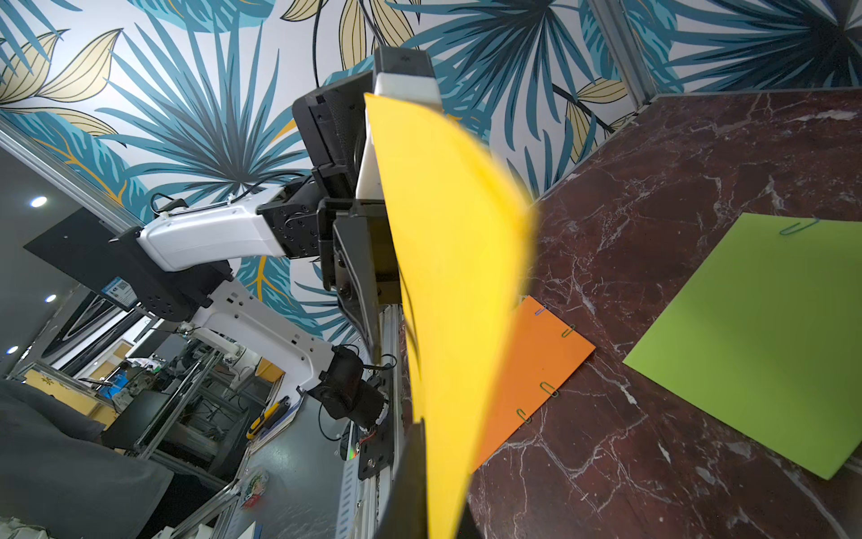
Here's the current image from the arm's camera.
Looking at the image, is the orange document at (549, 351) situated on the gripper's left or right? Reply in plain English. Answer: The answer is right.
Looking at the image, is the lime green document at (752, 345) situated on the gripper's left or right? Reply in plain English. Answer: The answer is right.
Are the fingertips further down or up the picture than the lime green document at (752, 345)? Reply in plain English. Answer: In the picture, the fingertips appear further down.
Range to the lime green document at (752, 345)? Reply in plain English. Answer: It's roughly 10.5 in from the lens.
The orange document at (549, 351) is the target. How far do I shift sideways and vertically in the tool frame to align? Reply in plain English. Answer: Shift 6.5 in right and 7.4 in down.
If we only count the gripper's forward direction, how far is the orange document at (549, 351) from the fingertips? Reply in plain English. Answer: It's 10.0 in.
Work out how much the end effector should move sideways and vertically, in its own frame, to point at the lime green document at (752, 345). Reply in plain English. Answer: It's 11.4 in right and 3.6 in down.
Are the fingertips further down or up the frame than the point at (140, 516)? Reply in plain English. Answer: In the frame, the fingertips appear further up.
